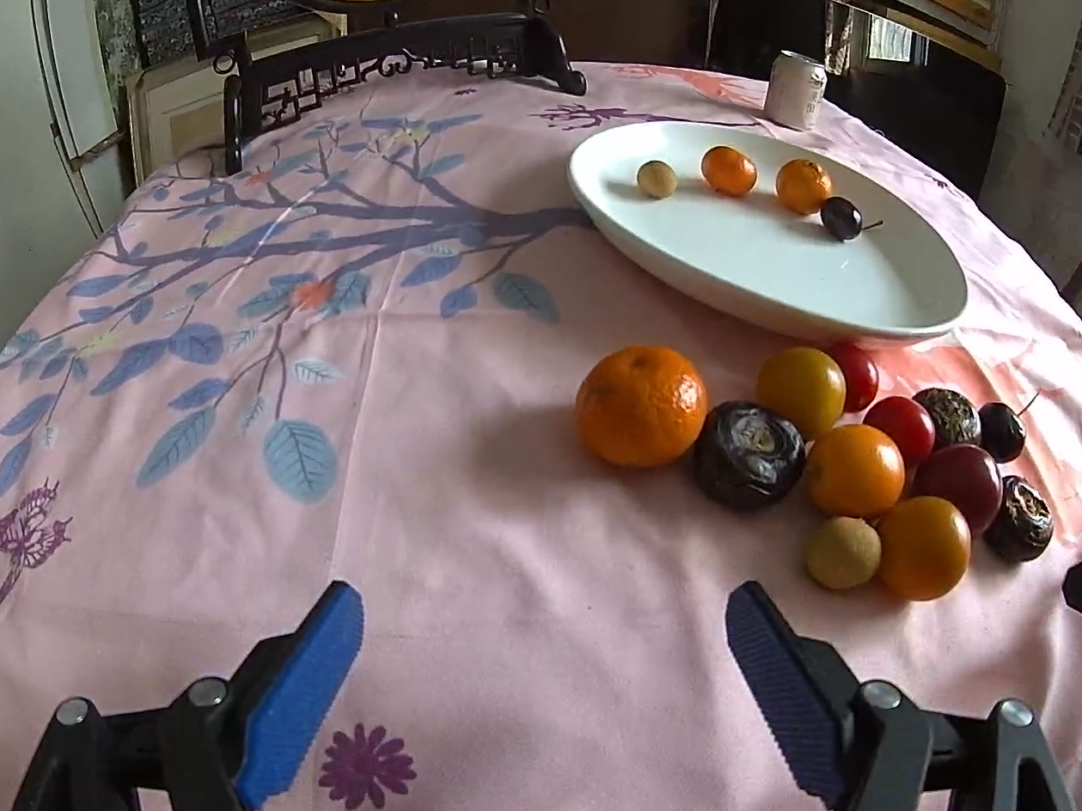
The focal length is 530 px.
width of the big orange? A rough figure will do. 4 cm.
How far is the dark cherry from me, looking through this camera? A rough figure will do. 28 cm.
Checking: how far is the white plate from my camera right now? A rough figure will do. 26 cm.
Checking: how far is the big orange from my camera right now? A rough figure will do. 16 cm.
